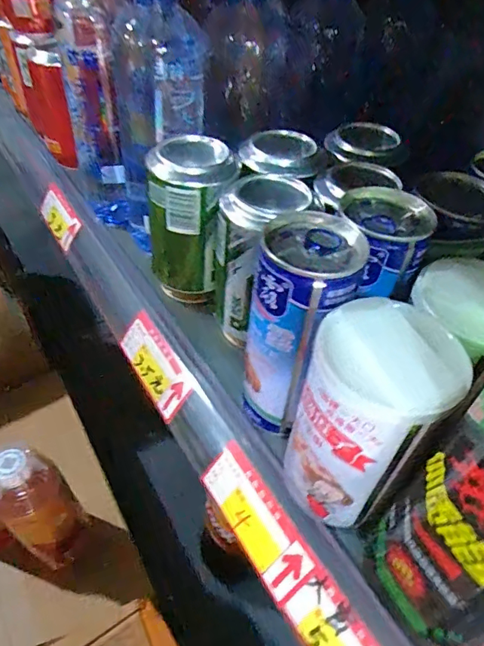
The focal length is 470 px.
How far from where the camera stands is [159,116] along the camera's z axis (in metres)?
0.404

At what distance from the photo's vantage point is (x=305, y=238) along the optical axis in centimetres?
23.1

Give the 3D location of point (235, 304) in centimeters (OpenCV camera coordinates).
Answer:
(-0.5, -1.2, 31.4)

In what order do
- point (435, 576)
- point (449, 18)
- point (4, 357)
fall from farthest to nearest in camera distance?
1. point (4, 357)
2. point (449, 18)
3. point (435, 576)

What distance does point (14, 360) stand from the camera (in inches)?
25.37

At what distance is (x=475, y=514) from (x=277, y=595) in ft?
0.492

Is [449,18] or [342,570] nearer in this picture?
[342,570]

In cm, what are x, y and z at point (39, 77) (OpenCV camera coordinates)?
(-21.0, -25.5, 48.8)

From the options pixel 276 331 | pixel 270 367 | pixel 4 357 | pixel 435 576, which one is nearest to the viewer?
pixel 435 576

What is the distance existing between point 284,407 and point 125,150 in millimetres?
304

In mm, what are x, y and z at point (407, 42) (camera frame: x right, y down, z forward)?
(154, -259, 435)

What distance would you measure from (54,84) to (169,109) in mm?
177

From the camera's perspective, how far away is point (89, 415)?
713 millimetres

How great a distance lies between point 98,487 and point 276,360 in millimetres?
577

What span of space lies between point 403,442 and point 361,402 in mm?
30

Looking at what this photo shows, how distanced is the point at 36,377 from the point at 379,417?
23.45 inches

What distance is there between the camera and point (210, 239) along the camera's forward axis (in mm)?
328

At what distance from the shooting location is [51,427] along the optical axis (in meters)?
0.689

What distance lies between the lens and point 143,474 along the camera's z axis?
2.415ft

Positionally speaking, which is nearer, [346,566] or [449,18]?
[346,566]

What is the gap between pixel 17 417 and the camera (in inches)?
26.06

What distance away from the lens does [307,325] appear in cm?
22.4

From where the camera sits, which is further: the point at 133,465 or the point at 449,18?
the point at 133,465
